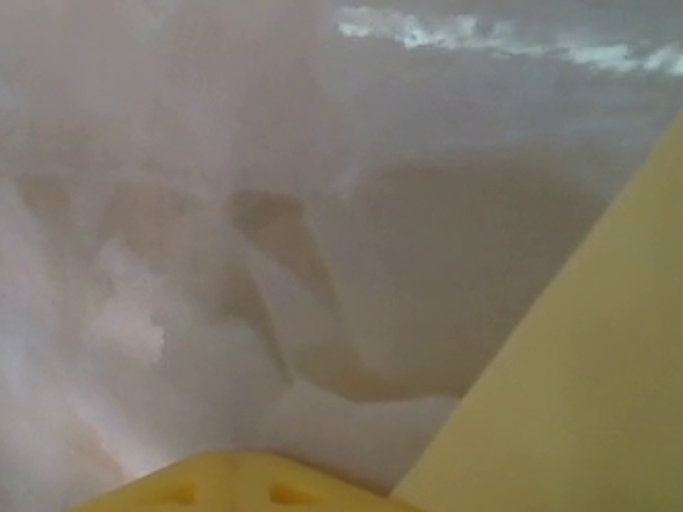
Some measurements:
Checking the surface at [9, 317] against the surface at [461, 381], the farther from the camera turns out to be the surface at [9, 317].
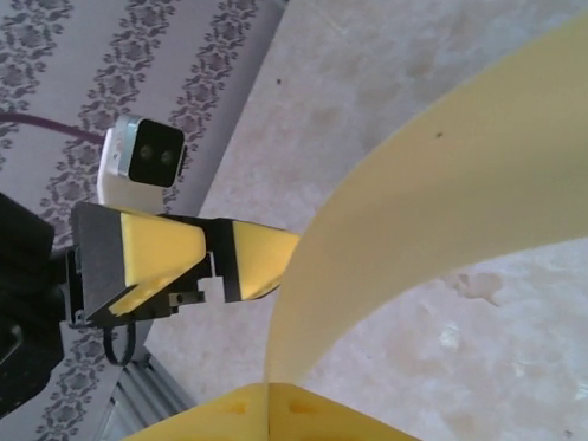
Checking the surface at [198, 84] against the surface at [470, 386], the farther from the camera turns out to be the surface at [198, 84].
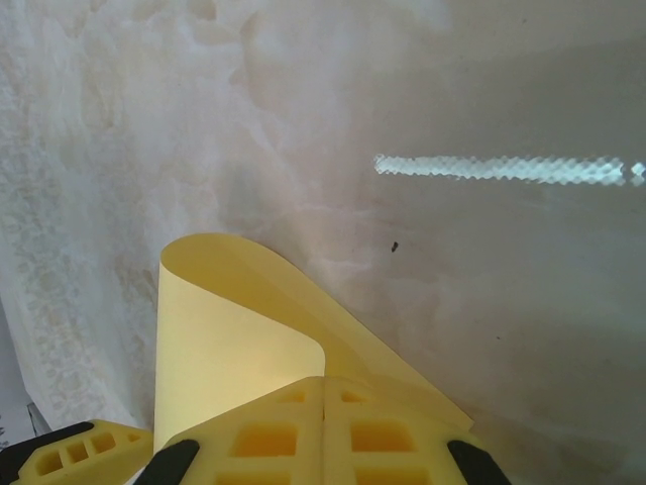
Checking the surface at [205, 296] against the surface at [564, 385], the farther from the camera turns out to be the surface at [205, 296].
